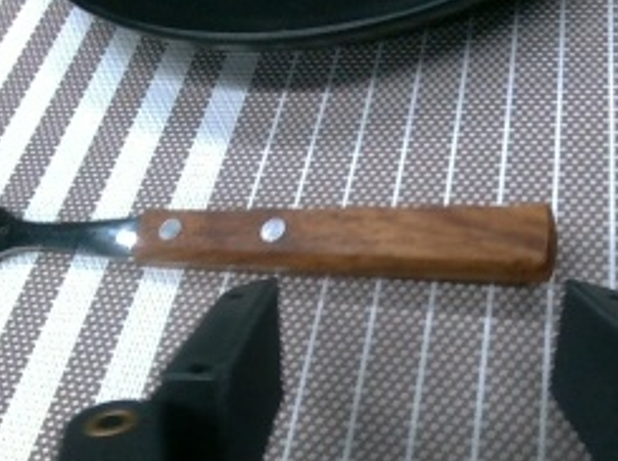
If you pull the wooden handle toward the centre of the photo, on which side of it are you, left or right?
left
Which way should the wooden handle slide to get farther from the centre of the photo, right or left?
right
